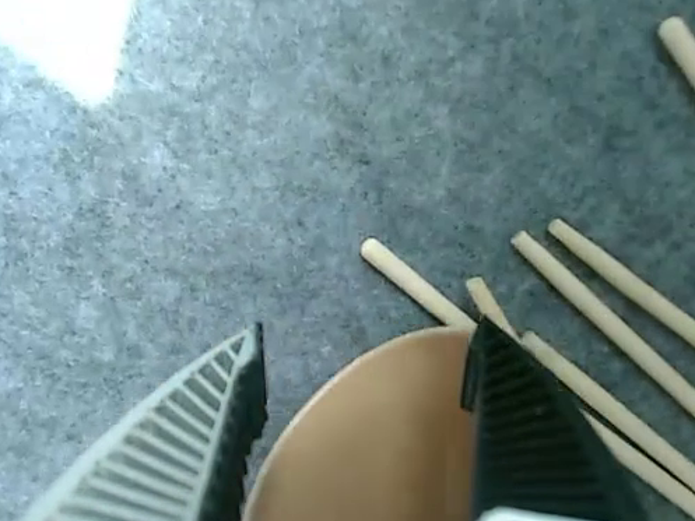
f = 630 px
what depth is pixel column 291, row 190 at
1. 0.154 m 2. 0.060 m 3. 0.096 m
1
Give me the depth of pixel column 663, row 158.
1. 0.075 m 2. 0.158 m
2
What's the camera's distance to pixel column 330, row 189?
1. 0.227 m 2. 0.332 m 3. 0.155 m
3
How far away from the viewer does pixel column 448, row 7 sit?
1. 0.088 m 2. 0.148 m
2
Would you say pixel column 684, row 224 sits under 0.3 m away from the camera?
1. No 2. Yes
2
